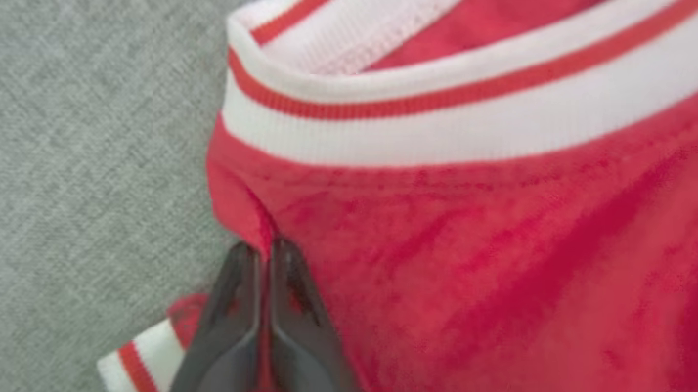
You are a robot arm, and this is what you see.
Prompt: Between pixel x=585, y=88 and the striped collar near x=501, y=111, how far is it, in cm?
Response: About 1.4 cm

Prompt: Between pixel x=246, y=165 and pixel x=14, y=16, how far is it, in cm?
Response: About 5.8 cm

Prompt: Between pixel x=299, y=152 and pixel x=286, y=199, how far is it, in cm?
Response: About 0.9 cm

